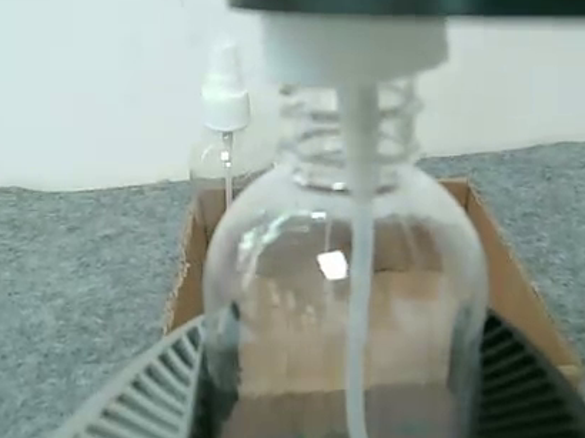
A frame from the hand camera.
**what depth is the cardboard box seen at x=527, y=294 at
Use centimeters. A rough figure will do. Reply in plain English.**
The distance between the lens and the cardboard box seen at x=527, y=294 is 33 centimeters.

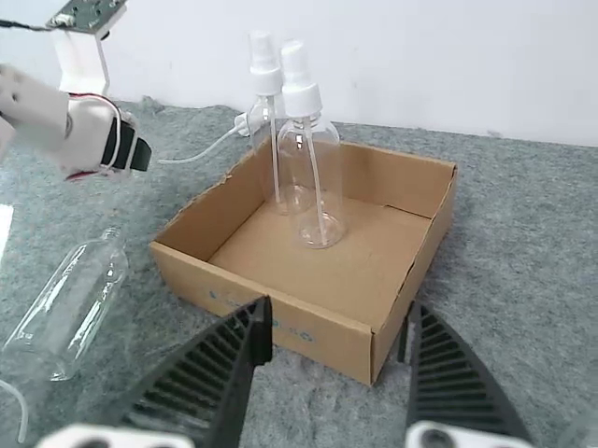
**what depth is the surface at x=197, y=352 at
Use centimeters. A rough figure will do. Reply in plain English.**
The distance between the lens and the surface at x=197, y=352 is 10 centimeters.

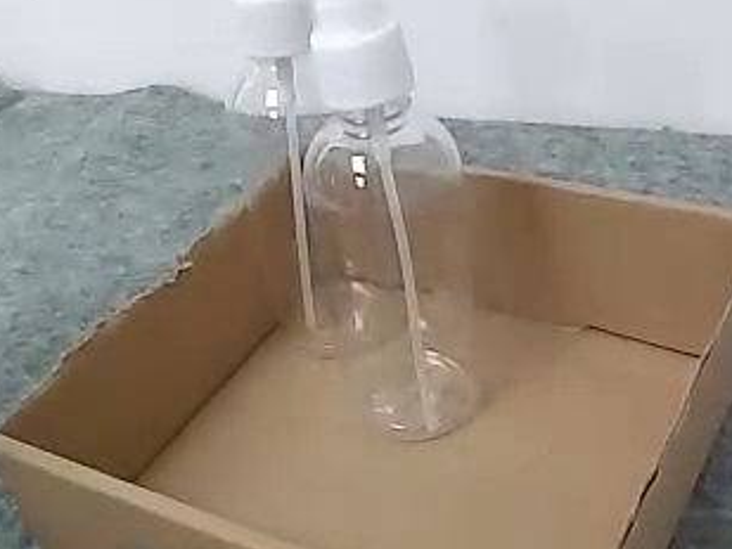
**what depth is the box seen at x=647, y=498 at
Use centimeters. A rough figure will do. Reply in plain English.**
The distance between the lens and the box seen at x=647, y=498 is 30 centimeters.

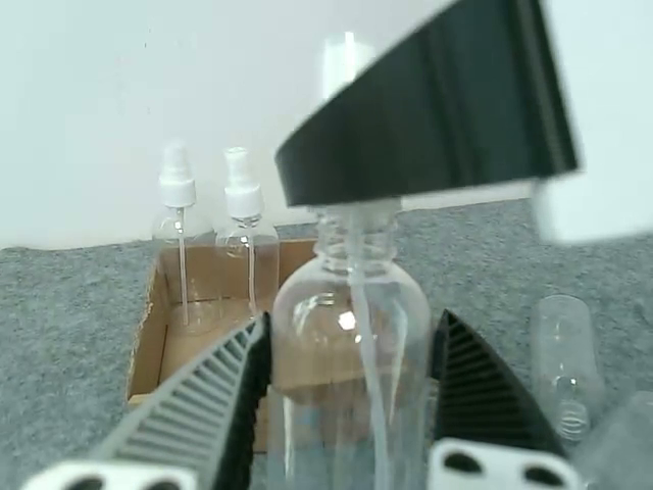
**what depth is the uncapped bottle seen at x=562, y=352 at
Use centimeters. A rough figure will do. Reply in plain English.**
The distance between the lens and the uncapped bottle seen at x=562, y=352 is 37 centimeters.

